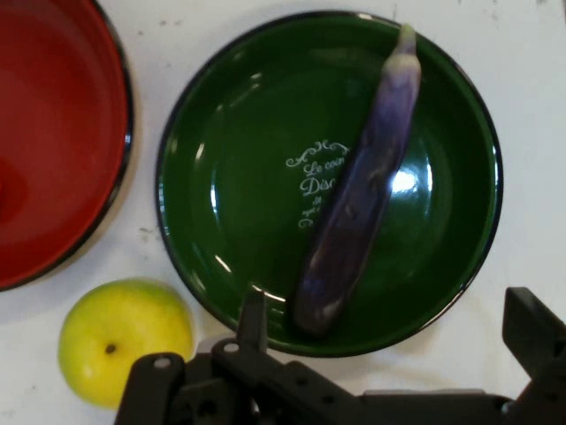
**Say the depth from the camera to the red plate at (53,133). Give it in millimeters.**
396

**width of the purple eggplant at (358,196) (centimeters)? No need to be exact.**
3

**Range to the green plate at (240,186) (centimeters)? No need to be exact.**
38

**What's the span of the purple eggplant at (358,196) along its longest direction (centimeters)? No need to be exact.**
20

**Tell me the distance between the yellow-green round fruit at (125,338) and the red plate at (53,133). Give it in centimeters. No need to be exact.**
17

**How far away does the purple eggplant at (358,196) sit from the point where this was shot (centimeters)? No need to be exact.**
34

